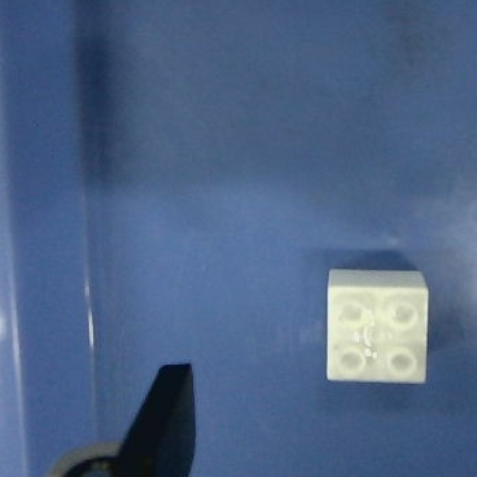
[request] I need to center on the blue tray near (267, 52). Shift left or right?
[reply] Left.
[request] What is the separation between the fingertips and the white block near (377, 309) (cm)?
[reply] 6.3 cm.
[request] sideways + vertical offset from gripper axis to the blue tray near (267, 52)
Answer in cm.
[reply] Left by 3.1 cm, up by 8.5 cm.
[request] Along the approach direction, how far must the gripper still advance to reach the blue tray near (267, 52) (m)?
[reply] 0.083 m.
